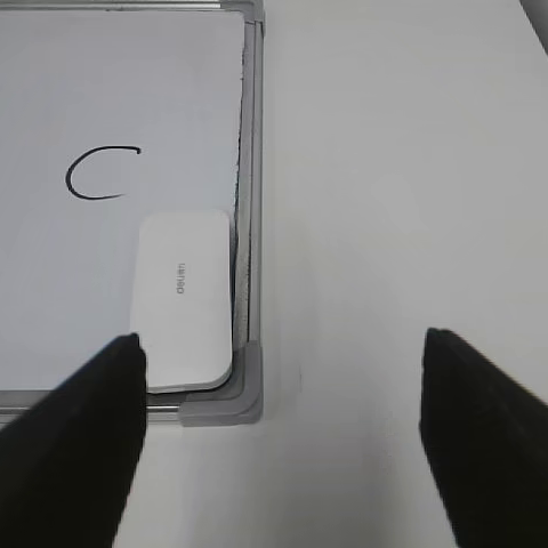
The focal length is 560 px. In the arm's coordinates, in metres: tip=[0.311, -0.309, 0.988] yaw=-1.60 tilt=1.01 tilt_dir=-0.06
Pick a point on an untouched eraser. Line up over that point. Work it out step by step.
Untouched eraser: at (179, 311)
Where the gripper would land: (262, 522)
Offset right in the image: about -0.051 m
Offset up in the image: about 0.118 m
Image right, in the arm's axes = (cos(yaw), sin(yaw)) = (cos(-1.60), sin(-1.60)) = (-0.029, -1.000)
Image up, in the arm's axes = (-sin(yaw), cos(yaw)) = (1.000, -0.029)
Move = offset right * image right + offset up * image up = -0.051 * (-0.029, -1.000) + 0.118 * (1.000, -0.029) = (0.119, 0.048) m
Target = tip + move = (0.311, -0.309) + (0.119, 0.048) = (0.430, -0.261) m
Length of the move = sqrt(0.119^2 + 0.048^2) = 0.128 m
Lined up already (within 0.02 m)? 0.128 >= 0.02, so no
